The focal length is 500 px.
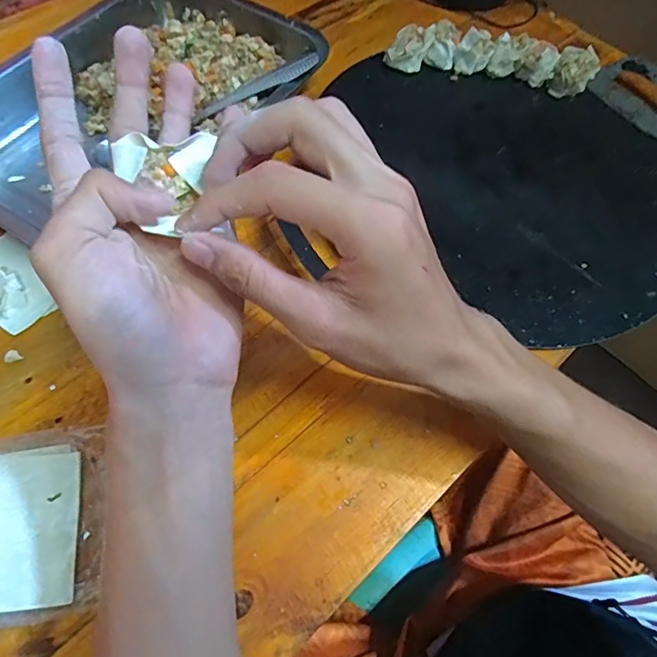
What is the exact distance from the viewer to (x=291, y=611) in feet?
0.91

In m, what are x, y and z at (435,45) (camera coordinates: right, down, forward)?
(0.102, -0.271, 0.478)

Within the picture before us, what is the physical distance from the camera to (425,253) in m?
0.21

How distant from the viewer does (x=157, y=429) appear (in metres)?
0.21

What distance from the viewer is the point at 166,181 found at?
0.23m

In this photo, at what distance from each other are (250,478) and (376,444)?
0.08 metres

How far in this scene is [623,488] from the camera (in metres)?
0.27

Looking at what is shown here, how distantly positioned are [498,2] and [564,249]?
1.173 feet

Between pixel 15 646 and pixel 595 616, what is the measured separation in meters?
0.44

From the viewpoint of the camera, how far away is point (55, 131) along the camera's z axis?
0.24 meters

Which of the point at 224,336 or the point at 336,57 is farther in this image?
the point at 336,57

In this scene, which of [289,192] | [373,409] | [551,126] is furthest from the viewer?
[551,126]

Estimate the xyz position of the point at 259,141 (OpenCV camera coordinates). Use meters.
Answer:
(-0.030, -0.081, 0.216)

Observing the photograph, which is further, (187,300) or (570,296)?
(570,296)

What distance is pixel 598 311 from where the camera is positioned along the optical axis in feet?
1.23

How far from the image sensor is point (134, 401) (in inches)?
8.02

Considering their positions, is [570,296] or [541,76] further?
[541,76]

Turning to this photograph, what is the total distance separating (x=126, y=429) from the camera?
20.5 centimetres

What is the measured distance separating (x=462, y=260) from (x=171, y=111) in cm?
23.5

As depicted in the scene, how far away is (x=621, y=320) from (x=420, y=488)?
0.20 meters

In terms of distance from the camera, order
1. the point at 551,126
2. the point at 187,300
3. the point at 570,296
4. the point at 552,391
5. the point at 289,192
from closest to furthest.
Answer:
1. the point at 289,192
2. the point at 187,300
3. the point at 552,391
4. the point at 570,296
5. the point at 551,126

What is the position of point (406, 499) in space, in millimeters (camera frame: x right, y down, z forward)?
(48, 105, 308)

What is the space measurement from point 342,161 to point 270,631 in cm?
24.4
